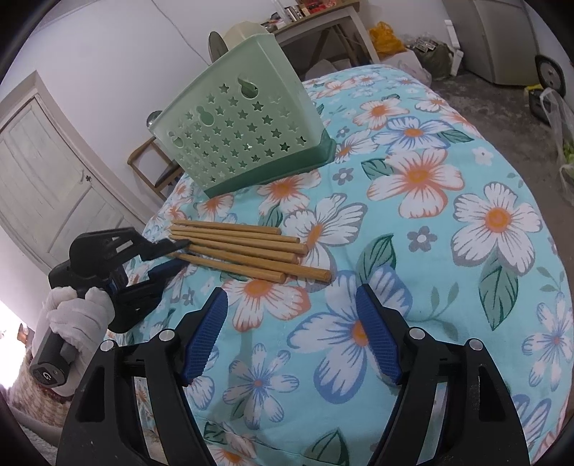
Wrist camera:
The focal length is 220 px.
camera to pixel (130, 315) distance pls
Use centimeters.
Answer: approx. 19.2 centimeters
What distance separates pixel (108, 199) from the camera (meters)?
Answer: approx. 1.256 meters
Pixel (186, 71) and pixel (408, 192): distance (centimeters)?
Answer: approx. 251.8 centimeters
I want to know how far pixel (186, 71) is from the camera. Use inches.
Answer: approx. 63.1 inches
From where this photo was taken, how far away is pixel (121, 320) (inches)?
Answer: approx. 7.2 inches
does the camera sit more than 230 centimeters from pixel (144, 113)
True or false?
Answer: false
